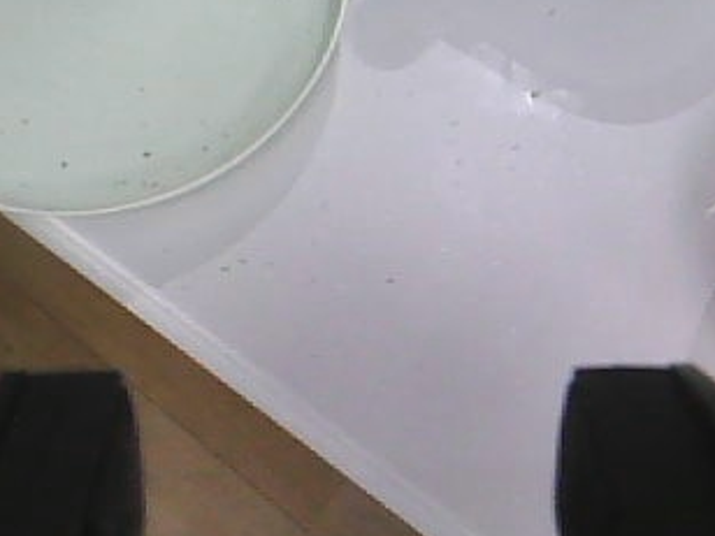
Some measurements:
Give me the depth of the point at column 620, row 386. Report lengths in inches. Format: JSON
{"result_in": 4.3}
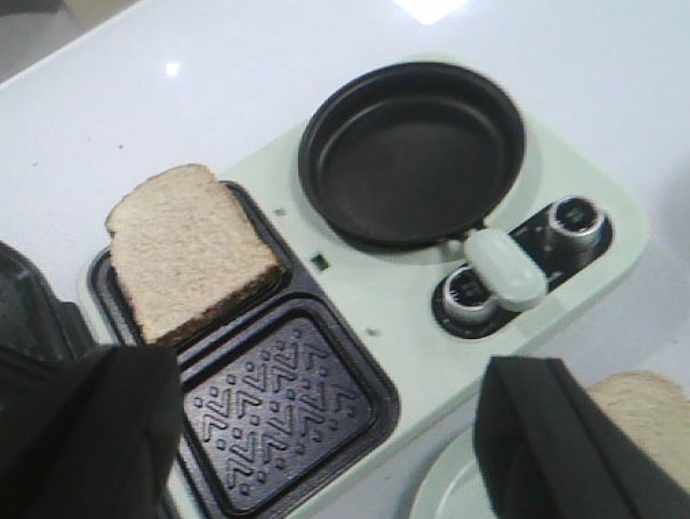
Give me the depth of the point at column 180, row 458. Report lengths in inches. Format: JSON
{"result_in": 16.5}
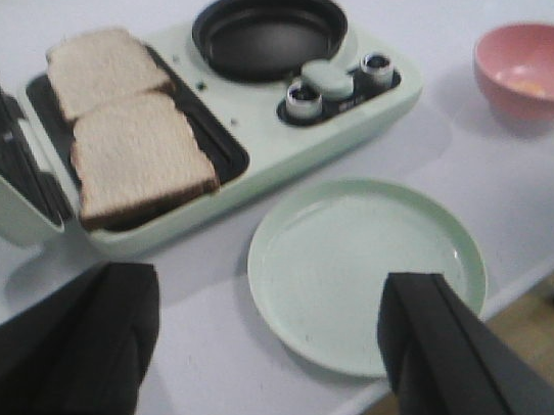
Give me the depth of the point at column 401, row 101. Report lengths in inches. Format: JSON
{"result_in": 18.5}
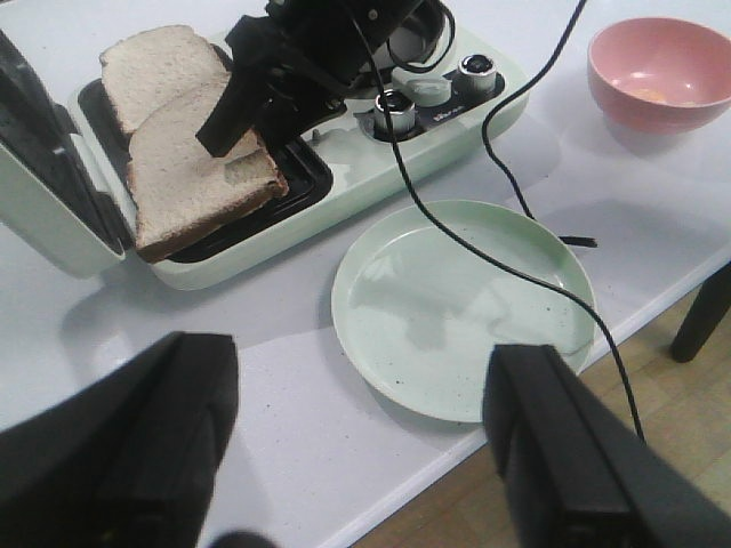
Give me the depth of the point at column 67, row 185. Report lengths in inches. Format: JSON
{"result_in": 13.3}
